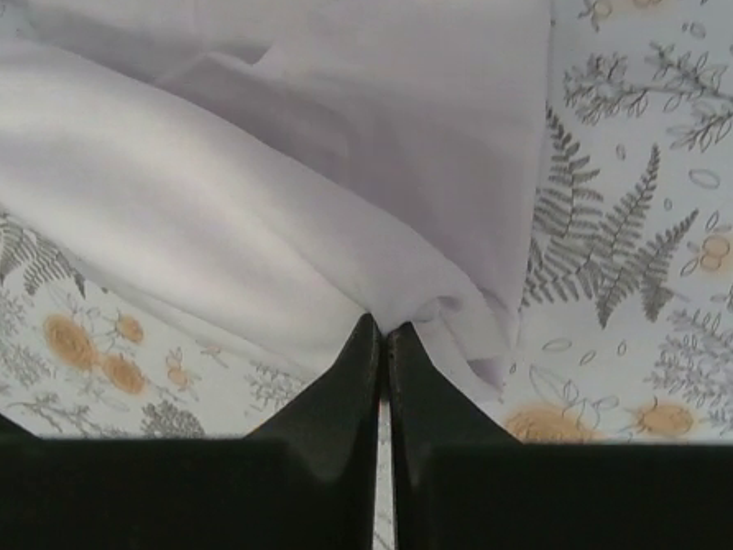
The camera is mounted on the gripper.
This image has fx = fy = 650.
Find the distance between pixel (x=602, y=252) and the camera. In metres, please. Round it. 0.24 m
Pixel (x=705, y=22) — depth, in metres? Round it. 0.19 m
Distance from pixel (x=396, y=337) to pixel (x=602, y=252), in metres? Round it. 0.15 m
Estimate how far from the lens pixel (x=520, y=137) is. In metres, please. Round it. 0.23 m
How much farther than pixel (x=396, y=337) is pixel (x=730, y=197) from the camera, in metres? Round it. 0.09 m
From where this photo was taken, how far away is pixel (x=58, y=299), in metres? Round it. 0.39 m
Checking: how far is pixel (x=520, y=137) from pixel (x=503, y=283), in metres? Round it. 0.06 m
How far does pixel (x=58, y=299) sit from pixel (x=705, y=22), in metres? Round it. 0.36 m
